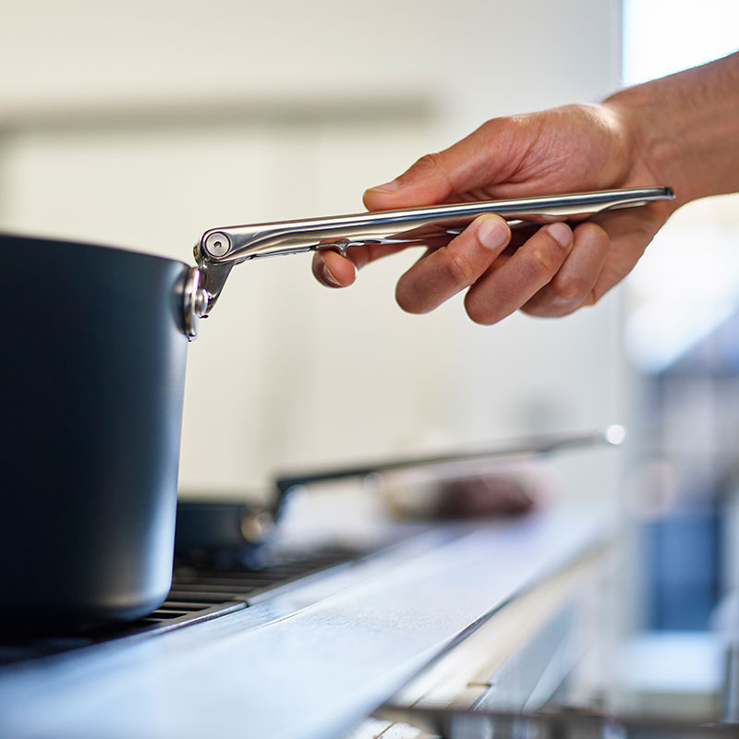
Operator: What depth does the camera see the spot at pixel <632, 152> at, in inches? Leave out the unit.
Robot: 27.7
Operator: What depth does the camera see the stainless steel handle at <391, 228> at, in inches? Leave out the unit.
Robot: 22.1
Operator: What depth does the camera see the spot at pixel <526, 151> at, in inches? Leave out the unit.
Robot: 25.8
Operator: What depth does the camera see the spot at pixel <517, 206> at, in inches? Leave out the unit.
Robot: 22.5
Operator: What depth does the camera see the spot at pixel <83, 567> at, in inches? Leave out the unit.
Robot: 18.2
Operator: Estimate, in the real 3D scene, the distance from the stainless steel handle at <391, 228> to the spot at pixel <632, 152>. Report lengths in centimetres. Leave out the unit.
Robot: 19.4
